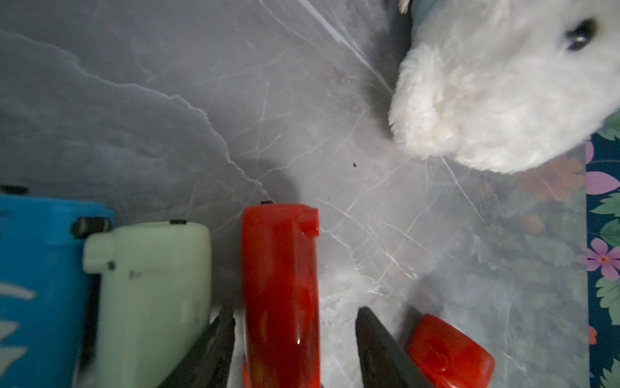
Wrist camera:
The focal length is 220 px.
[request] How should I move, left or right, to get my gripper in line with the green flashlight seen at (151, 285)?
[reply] left
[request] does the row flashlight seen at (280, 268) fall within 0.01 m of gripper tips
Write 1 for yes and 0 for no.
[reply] 0
